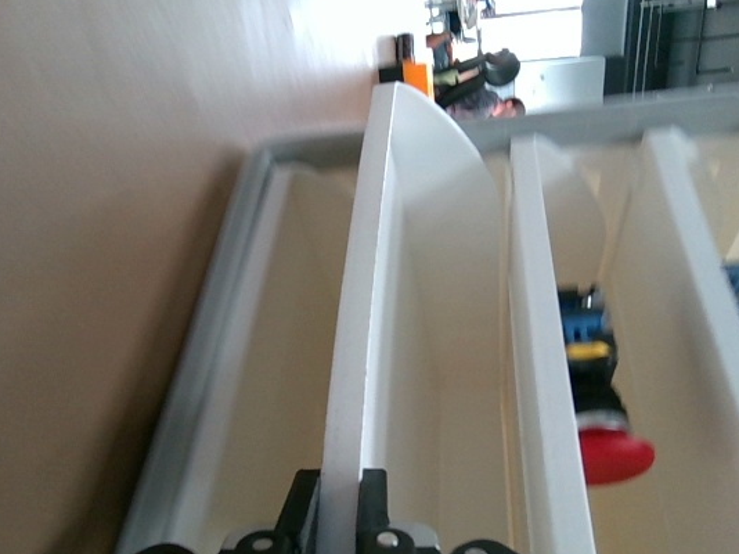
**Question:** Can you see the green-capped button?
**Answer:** No

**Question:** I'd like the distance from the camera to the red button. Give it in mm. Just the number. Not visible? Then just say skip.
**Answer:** 189

